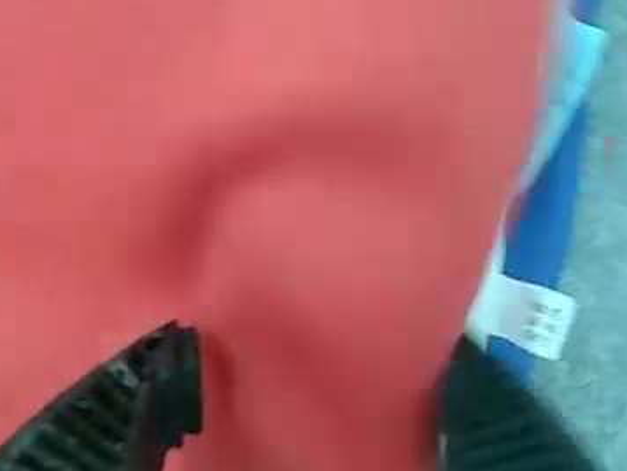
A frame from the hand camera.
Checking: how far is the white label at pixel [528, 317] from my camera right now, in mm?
Roughly 166 millimetres.
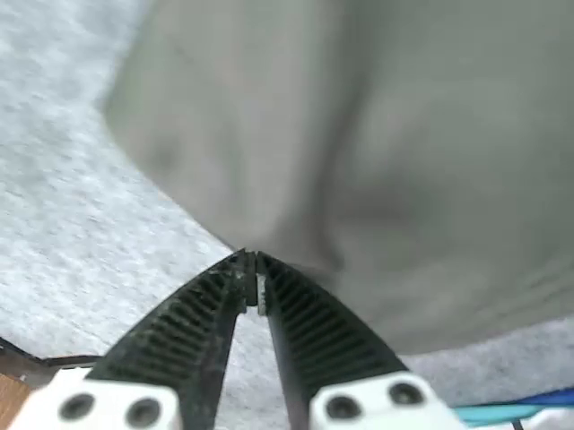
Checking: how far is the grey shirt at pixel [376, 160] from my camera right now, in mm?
Roughly 149 millimetres.
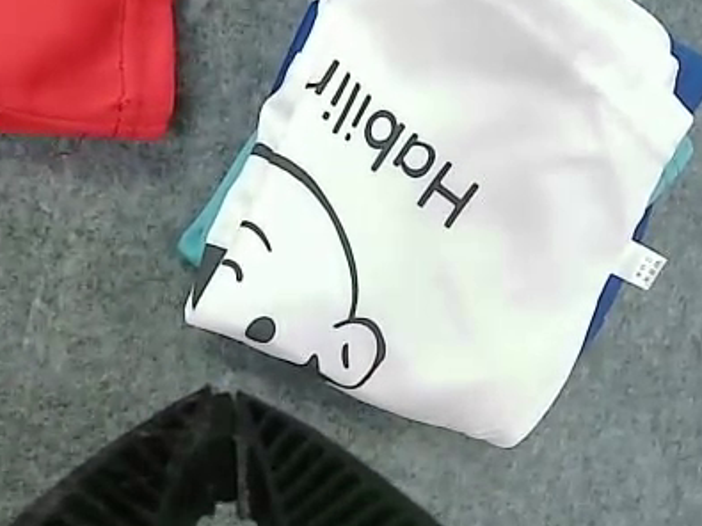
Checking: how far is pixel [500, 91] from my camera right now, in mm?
Roughly 277 millimetres.
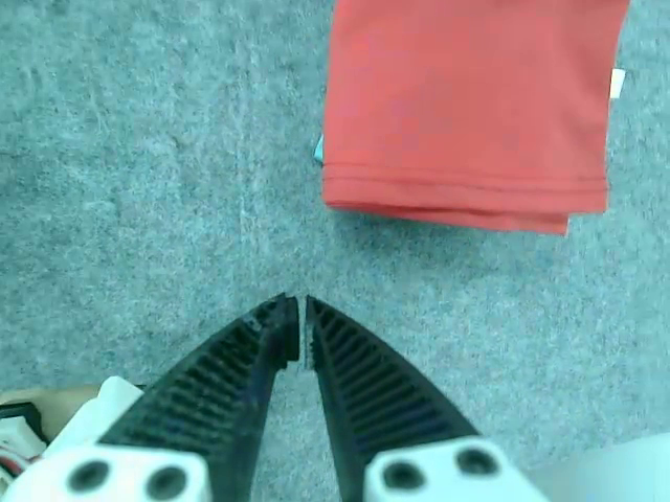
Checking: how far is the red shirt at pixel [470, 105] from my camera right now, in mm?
Roughly 233 millimetres.
